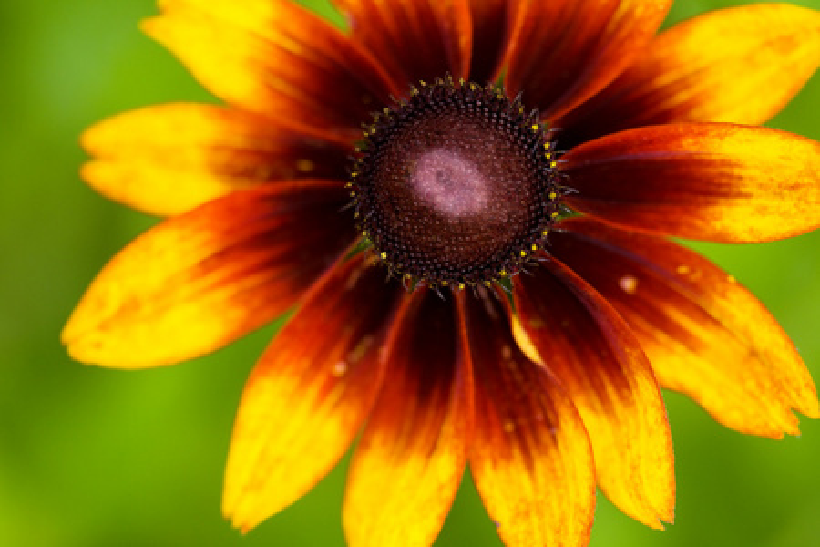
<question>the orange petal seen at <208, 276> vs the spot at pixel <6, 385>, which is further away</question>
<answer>the spot at pixel <6, 385></answer>
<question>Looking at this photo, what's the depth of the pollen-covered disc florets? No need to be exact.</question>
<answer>around 5 inches</answer>
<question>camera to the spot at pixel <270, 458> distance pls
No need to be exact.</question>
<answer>around 5 inches</answer>
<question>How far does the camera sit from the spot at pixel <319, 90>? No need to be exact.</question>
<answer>around 6 inches</answer>
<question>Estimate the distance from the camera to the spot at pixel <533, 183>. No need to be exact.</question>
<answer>around 6 inches</answer>
